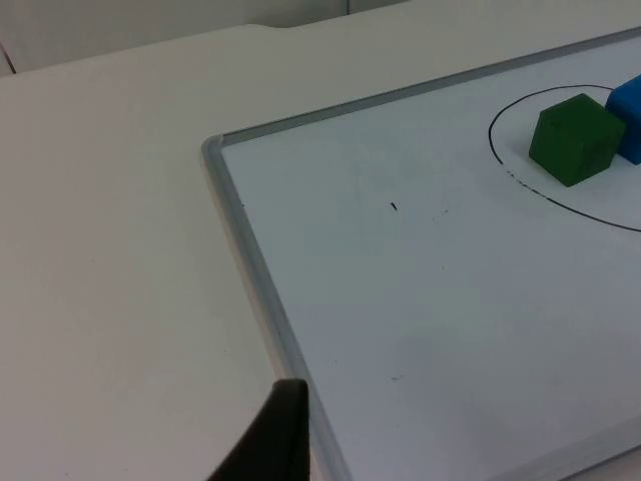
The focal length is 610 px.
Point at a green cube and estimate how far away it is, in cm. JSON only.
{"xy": [577, 135], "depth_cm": 50.0}
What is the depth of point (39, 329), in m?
0.457
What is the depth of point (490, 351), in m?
0.431
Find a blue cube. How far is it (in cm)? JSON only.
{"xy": [624, 102], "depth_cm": 52.5}
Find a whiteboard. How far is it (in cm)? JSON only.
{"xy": [448, 291], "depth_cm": 46.6}
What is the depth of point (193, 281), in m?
0.482
